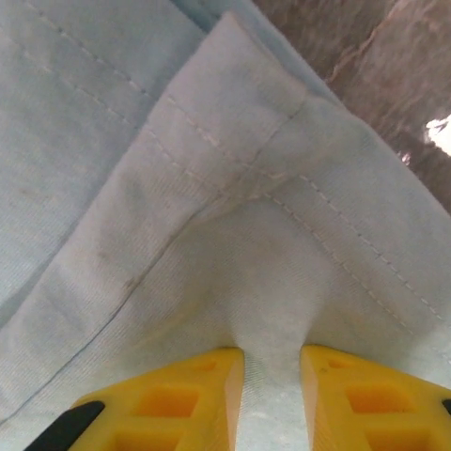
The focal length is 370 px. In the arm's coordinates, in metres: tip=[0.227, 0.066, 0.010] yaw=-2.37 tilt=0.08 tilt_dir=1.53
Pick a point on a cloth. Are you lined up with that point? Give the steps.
Cloth: pixel (255, 223)
Spot straight below the gripper: (272, 360)
Error right in the picture ≈ -0.003 m
Error up in the picture ≈ 0.041 m
Picture right, in the arm's axes = (cos(yaw), sin(yaw)) = (cos(-2.37), sin(-2.37)) = (-0.717, -0.697)
Picture up, in the arm's axes = (-sin(yaw), cos(yaw)) = (0.697, -0.717)
Move = error right × picture right + error up × picture up = -0.003 × (-0.717, -0.697) + 0.041 × (0.697, -0.717) = (0.031, -0.027) m
New position = tip + move = (0.227, 0.066) + (0.031, -0.027) = (0.258, 0.039) m
Length of the move = √(0.031² + (-0.027)²) = 0.041 m
Lined up (within 0.02 m)? 0.041 ≥ 0.02, so no
